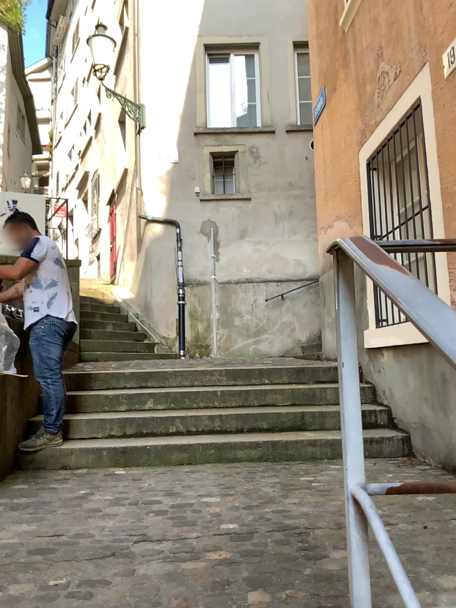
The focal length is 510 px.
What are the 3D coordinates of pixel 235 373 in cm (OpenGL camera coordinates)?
(5, -62, -448)

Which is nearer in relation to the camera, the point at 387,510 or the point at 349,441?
the point at 349,441

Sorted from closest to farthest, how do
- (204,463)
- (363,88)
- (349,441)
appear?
1. (349,441)
2. (204,463)
3. (363,88)

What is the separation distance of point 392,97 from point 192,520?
3.14m

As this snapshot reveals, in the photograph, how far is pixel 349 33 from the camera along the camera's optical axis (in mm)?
4570

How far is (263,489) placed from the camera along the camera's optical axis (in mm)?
2656

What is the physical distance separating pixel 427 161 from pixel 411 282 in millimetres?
2759

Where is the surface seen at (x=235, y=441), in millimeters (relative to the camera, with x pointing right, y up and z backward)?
(43, -981, -3564)

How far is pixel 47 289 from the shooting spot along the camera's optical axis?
11.3 feet

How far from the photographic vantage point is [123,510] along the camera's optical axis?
7.78ft

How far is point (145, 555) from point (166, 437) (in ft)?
6.12

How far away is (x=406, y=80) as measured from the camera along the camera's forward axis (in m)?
3.43

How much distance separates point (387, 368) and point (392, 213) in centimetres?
126

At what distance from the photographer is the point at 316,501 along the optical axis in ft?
7.97

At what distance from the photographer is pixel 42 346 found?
3422 mm

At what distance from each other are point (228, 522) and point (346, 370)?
1.47 meters

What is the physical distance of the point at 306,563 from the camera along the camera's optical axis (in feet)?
5.58

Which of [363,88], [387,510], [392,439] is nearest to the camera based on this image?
[387,510]

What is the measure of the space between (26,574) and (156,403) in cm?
241

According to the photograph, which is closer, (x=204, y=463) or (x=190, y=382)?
(x=204, y=463)

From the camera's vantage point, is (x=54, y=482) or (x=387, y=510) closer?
(x=387, y=510)

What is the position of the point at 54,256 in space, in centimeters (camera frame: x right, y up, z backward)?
(-120, 31, -349)

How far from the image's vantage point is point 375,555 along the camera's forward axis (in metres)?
1.34
